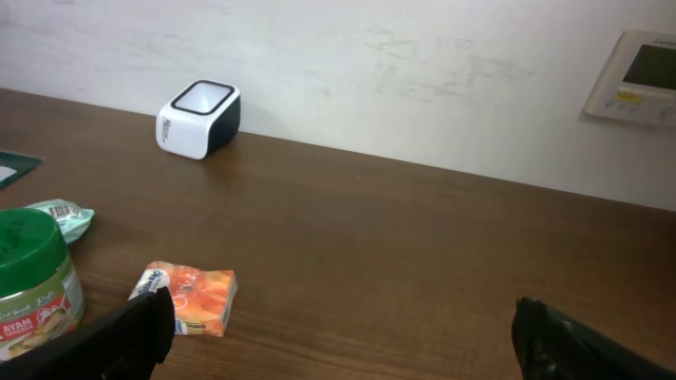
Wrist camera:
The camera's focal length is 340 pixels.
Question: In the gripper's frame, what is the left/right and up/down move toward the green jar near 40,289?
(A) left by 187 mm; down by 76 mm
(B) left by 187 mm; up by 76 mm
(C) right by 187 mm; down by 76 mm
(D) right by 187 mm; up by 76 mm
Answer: (A) left by 187 mm; down by 76 mm

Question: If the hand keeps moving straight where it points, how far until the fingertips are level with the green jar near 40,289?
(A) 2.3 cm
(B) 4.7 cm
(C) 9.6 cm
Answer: (C) 9.6 cm

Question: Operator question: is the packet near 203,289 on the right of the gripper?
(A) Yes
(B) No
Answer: (B) No

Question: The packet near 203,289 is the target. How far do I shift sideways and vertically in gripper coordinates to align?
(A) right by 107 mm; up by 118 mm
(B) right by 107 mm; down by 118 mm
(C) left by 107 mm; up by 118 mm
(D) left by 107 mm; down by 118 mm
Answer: (D) left by 107 mm; down by 118 mm

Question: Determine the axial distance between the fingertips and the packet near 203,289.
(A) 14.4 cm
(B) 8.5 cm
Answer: (A) 14.4 cm

